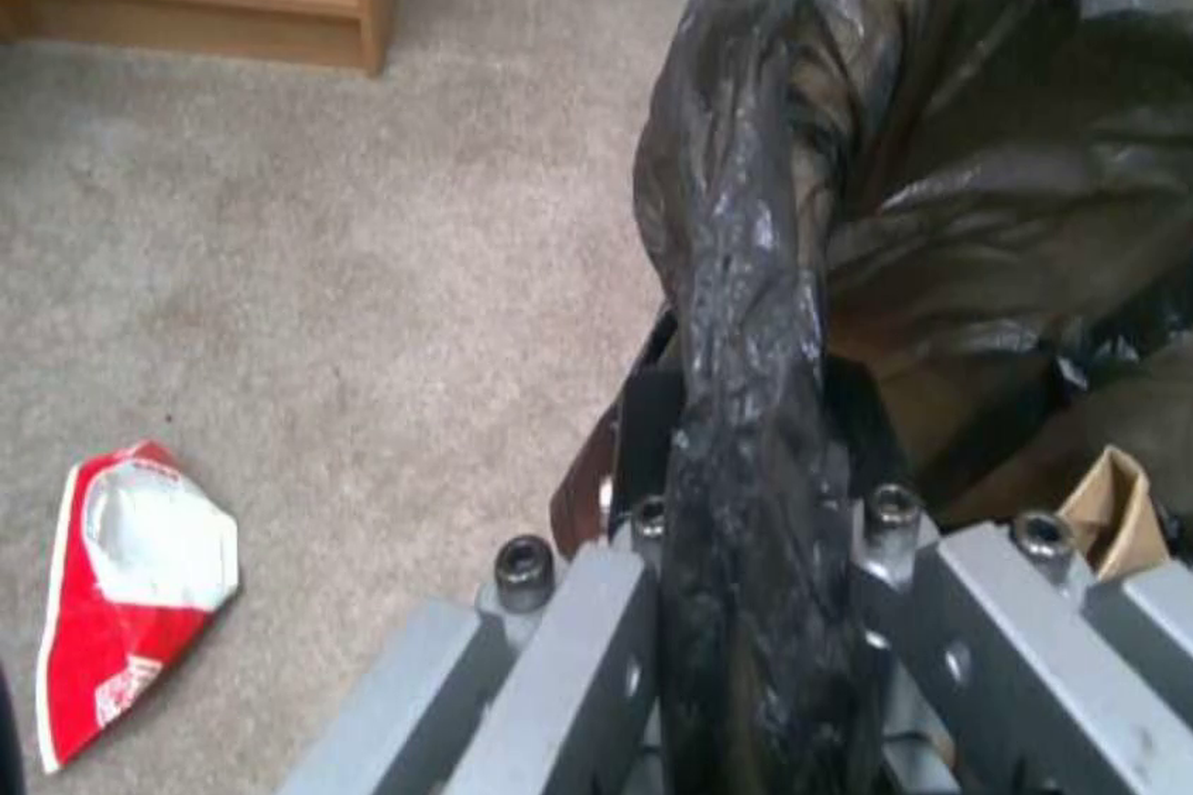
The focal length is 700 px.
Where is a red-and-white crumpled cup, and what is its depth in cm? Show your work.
Pixel: (129, 592)
Endpoints: (47, 600), (208, 622)
Size in the image = √((208 - 47)² + (622 - 600)²) = 162 px
True size ≈ 11.4 cm
Distance = focal length · true size / size in the image = 700 · 11.4 / 162 = 49.3 cm
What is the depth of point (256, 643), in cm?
50.6
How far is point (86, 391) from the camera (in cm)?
58.7
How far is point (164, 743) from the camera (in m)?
0.467
